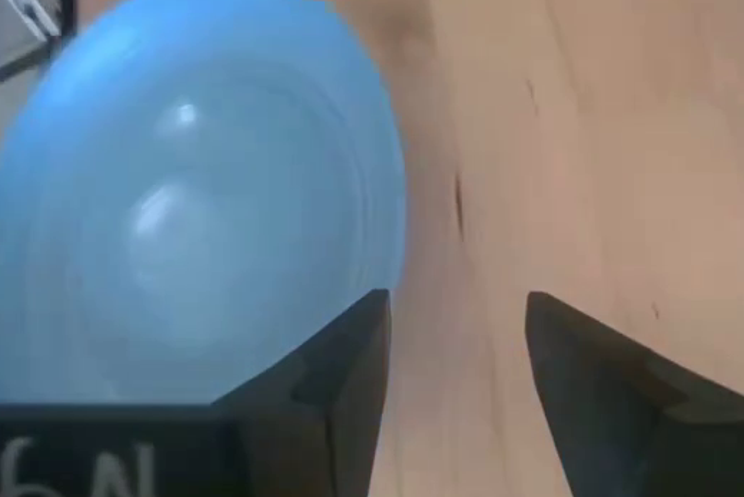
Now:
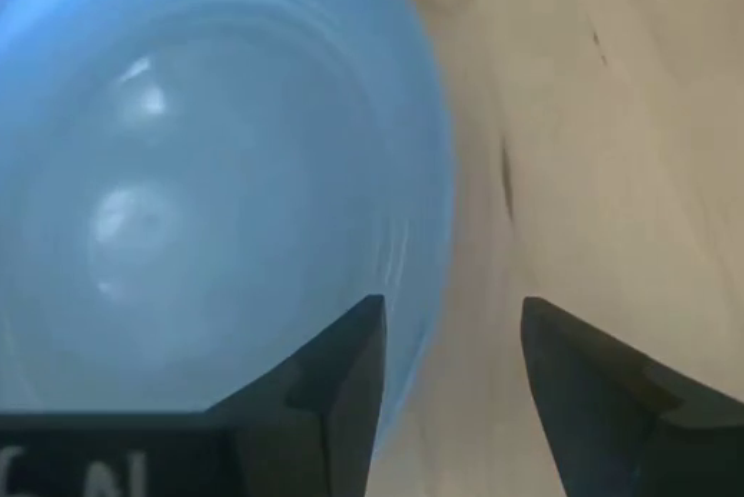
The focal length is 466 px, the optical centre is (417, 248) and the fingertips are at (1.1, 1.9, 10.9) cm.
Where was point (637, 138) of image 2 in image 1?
[558, 168]
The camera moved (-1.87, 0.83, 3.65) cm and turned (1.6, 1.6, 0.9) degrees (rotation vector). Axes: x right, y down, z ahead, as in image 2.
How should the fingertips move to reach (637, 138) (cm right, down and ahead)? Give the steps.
In image 1: (558, 168)
Lens distortion: small
Without the rotation = (558, 168) rotated by (-1.6, -1.6, -0.9) degrees = (542, 180)
Shift in x = 542 − 637 = -95 px
Pixels from centre = 542 − 417 = 125 px
Depth = (focal length × move right − pixels from centre × move ahead) ÷ shift = (466 × (-1.87) − 125 × 3.65) ÷ (-95) = (-871.42 − 456.25) ÷ (-95) = -1327.67 ÷ (-95) = 14.0 cm
Right of the camera = (x − centre x) × depth ÷ focal length = (637 − 417) × 14.0 ÷ 466 = 6.6 cm
Down from the camera = (y − centre y) × depth ÷ focal length = (138 − 248) × 14.0 ÷ 466 = -3.3 cm
From the fingertips = (right, down, depth) − fingertips = (6.6, -3.3, 14.0) − (1.1, 1.9, 10.9) = (5.5, -5.2, 3.1) cm
If I closed now, would that point be between the fingertips? no
